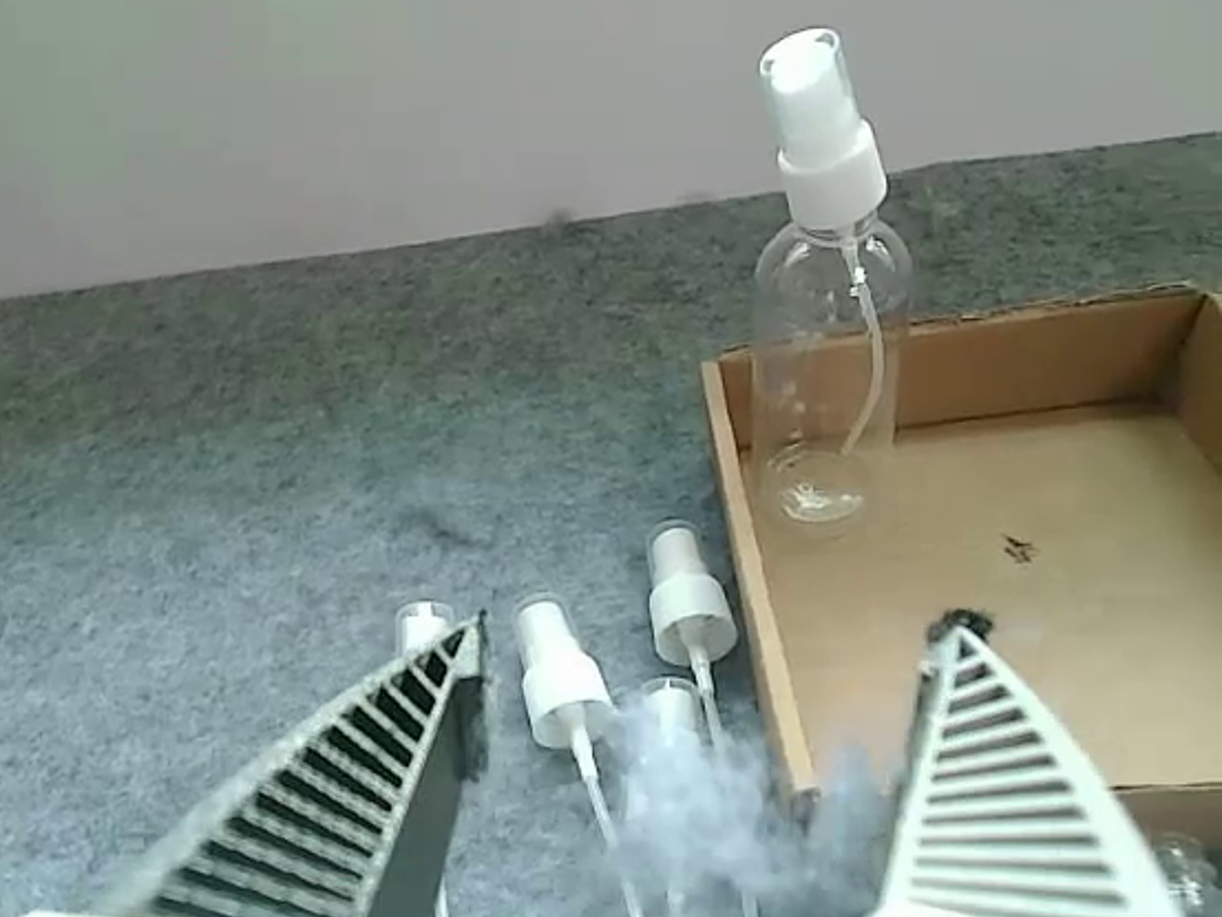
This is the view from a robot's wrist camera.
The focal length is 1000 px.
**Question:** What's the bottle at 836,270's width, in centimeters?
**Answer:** 3.8 centimeters

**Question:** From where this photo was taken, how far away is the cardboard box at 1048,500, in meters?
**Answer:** 0.303 meters

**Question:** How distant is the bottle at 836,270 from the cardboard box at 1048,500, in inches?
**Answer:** 4.3 inches

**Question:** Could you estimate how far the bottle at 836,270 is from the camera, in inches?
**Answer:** 10.0 inches

